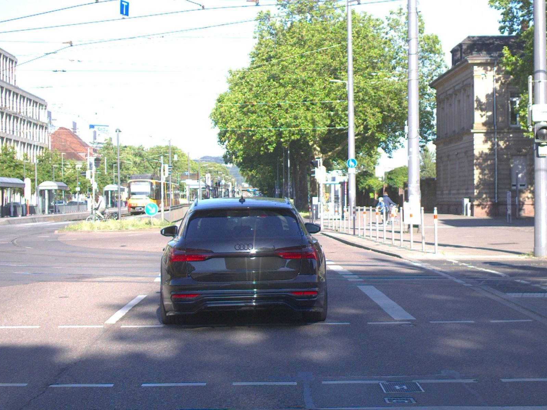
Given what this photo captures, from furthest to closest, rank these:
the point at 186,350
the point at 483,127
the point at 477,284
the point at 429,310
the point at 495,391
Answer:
the point at 483,127 > the point at 477,284 > the point at 429,310 > the point at 186,350 > the point at 495,391

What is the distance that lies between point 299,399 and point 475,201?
2621 inches

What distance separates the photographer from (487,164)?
72626mm

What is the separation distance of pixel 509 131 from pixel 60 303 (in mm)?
59480

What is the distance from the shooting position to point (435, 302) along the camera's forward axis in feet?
50.7

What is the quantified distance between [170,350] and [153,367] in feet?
3.40

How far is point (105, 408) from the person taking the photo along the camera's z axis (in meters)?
8.28

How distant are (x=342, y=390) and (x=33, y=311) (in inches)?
280

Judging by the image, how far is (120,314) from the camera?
14453 millimetres

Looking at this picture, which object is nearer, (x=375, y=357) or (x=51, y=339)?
(x=375, y=357)

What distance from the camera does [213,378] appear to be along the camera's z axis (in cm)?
952

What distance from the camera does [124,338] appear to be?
1223 centimetres

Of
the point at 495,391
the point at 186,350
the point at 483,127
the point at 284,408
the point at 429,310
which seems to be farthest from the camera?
the point at 483,127

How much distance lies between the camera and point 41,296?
56.5 feet

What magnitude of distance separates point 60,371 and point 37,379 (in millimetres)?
450

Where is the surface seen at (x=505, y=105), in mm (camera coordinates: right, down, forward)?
(14435, -6183, 72691)

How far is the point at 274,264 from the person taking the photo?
477 inches

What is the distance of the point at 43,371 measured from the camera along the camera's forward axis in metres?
9.98

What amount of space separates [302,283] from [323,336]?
59cm

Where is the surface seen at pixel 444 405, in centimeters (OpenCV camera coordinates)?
(120, 140, 824)

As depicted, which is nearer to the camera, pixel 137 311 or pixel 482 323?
pixel 482 323

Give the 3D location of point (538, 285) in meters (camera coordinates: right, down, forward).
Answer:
(4.03, 1.22, 17.77)

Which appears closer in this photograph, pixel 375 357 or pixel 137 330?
pixel 375 357
